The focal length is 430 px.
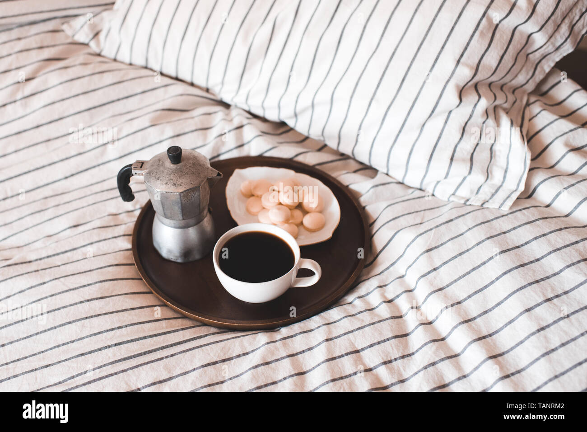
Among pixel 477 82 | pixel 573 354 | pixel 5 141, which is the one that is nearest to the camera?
pixel 573 354

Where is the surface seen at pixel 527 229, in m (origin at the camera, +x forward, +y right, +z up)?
(0.60, 0.33, -0.02)

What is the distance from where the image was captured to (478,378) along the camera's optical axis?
0.49 m

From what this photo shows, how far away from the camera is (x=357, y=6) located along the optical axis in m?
0.69

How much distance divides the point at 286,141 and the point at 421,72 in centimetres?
28

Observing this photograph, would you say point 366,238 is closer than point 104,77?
Yes

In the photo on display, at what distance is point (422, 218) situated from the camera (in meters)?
0.66

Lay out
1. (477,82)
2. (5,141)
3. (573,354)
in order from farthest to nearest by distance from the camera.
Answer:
(5,141), (477,82), (573,354)

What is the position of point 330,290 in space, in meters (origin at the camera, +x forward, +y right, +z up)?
(0.60, 0.05, -0.10)

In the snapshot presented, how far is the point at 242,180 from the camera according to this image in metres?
0.72

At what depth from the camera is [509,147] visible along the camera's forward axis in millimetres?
670

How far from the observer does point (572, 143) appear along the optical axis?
0.69 meters

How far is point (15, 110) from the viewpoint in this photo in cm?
79

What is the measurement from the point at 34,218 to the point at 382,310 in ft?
1.85

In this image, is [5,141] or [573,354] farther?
[5,141]

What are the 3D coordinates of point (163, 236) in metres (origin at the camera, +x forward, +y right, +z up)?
(0.60, -0.18, -0.03)

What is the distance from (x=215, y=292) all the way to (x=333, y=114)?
362 millimetres

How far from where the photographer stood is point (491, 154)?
0.67 m

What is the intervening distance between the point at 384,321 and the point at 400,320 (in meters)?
0.02

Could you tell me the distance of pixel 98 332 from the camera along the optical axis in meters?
0.54

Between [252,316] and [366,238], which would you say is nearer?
[252,316]

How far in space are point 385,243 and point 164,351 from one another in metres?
0.35

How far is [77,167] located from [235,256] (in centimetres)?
39
